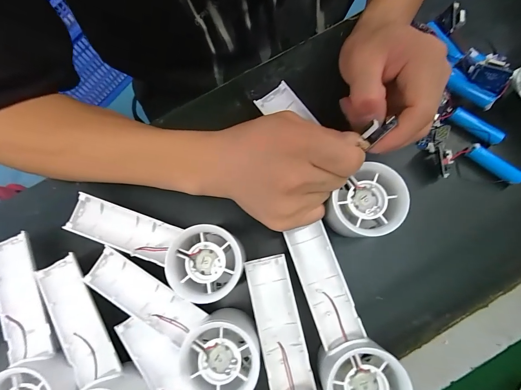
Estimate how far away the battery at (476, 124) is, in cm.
26.7
